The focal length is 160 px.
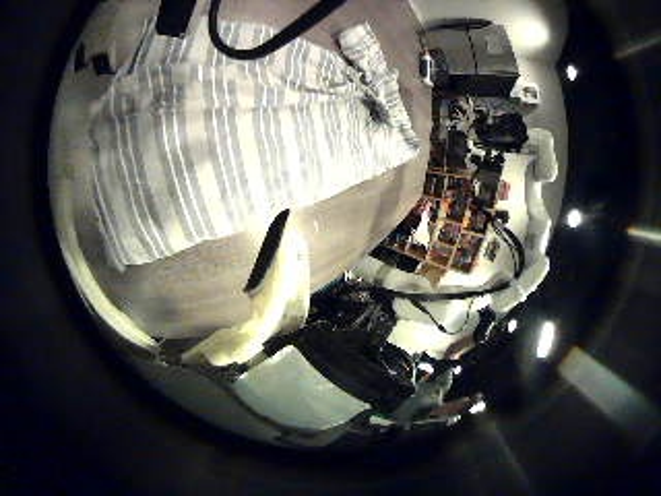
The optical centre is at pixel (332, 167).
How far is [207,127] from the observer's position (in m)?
0.14

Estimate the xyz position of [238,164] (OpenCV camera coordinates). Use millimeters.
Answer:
(-116, -4, 175)

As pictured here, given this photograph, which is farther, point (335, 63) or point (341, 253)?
point (341, 253)

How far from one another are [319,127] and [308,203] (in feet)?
0.42

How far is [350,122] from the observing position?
12.09 inches

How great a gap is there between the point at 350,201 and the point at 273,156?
22.5 centimetres

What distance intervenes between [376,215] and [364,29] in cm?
54.3

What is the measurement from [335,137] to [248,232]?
215 mm

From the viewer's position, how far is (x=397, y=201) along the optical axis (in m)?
0.60

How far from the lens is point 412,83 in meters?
0.59

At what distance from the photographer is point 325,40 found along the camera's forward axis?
9.82 inches

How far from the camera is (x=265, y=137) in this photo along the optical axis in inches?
7.74

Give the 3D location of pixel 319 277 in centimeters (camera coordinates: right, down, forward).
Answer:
(-3.4, 26.8, 32.8)

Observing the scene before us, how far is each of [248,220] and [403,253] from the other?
9.526 ft

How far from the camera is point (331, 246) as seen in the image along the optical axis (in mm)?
344

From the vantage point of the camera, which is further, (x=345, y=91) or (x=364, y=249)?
(x=364, y=249)

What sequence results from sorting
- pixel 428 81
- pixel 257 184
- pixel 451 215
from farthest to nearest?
pixel 451 215 > pixel 428 81 > pixel 257 184

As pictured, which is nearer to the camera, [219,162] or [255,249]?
[219,162]

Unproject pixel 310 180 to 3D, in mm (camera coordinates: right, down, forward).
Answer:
(-36, 22, 254)

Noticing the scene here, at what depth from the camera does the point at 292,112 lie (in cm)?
21.9

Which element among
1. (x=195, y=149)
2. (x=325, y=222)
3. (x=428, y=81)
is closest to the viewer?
(x=195, y=149)

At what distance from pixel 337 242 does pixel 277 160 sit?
0.26 meters

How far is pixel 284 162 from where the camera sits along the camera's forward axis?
0.22m
